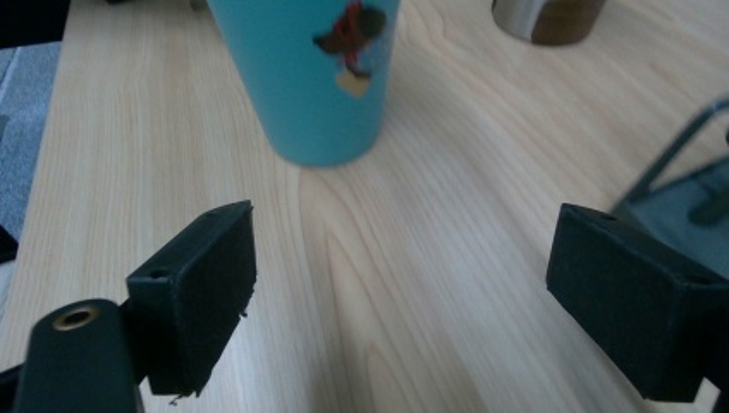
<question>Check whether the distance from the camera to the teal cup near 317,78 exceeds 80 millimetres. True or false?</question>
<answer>True</answer>
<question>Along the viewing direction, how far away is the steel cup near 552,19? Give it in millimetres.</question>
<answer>228 millimetres</answer>
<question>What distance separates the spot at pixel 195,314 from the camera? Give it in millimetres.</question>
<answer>66 millimetres</answer>
